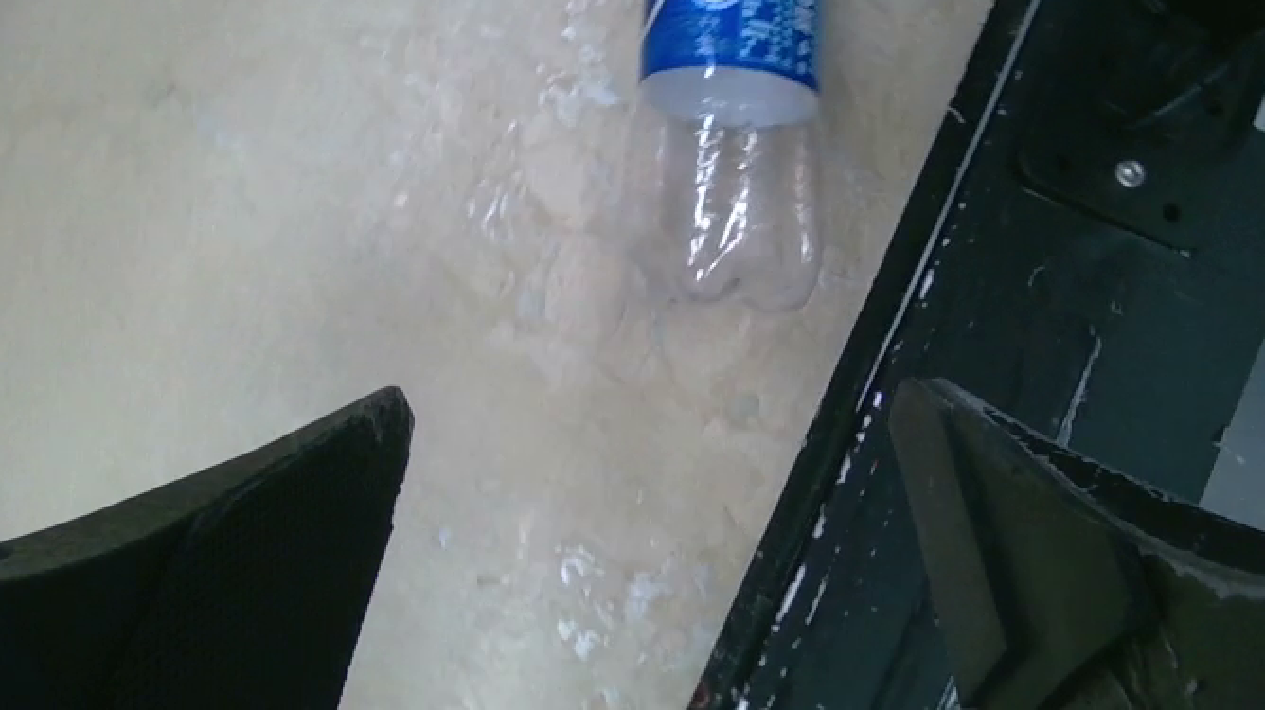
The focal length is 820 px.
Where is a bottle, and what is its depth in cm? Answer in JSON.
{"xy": [722, 161], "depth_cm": 23.3}
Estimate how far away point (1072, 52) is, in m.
0.279
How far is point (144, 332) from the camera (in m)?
0.275
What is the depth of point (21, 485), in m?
0.269
